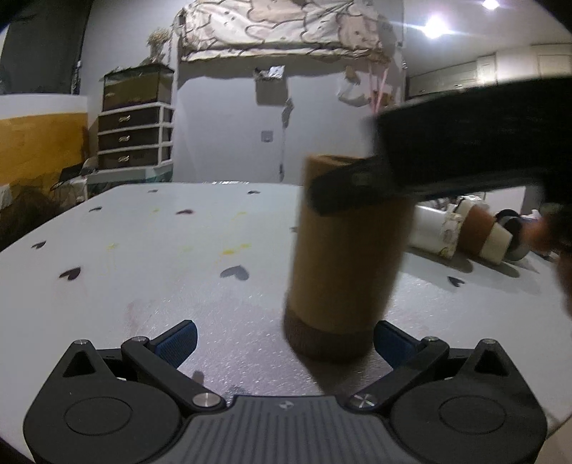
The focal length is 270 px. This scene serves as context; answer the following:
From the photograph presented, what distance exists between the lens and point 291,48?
3.053ft

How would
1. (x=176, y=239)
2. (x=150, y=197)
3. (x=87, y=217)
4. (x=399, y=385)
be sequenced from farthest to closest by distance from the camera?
(x=150, y=197) > (x=87, y=217) > (x=176, y=239) > (x=399, y=385)

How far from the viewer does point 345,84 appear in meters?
1.047

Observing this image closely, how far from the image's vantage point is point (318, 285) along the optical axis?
14.3 cm

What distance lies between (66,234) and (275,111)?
1069 mm

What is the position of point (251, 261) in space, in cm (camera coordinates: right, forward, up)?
(-3.6, 28.5, -0.1)

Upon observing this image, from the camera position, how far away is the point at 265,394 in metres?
0.138

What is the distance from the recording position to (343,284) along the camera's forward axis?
0.135m

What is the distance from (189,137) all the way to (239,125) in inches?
10.04

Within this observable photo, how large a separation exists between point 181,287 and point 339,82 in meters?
1.246

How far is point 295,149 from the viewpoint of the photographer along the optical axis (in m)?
1.199

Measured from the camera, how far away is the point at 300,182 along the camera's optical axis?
1.270 meters

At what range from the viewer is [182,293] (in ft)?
0.720

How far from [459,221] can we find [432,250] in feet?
0.181

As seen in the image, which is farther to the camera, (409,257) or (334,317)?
(409,257)

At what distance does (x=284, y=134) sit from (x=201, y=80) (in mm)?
501

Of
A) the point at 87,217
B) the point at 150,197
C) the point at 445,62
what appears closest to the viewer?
the point at 87,217

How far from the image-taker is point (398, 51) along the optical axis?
3.098ft

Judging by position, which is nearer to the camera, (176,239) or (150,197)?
(176,239)

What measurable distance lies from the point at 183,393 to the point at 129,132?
120.1 centimetres

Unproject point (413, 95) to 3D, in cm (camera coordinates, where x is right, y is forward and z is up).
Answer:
(164.3, 263.7, 211.6)

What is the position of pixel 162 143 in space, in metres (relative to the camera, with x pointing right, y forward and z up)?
(-0.535, 0.989, 0.510)

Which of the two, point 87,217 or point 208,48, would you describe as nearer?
point 87,217
